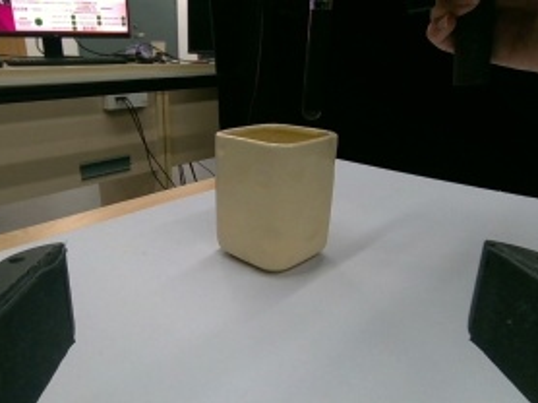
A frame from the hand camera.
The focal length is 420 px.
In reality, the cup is 98mm wide.
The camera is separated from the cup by 310mm.
